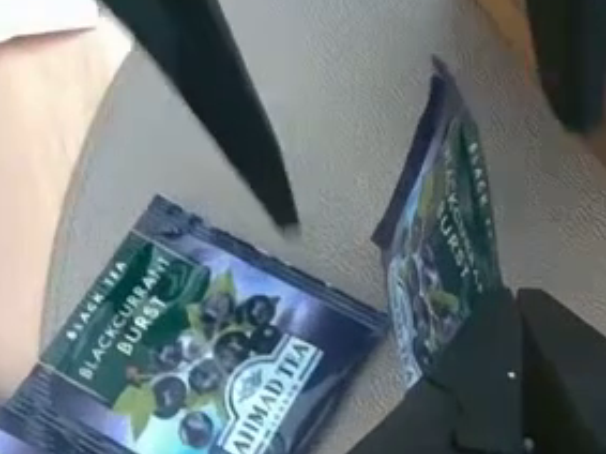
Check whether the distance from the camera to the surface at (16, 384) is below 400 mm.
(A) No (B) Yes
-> (B)
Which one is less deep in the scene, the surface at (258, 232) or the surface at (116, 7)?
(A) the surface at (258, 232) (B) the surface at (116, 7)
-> (B)
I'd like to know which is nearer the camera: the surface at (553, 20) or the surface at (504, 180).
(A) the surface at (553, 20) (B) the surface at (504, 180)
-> (A)
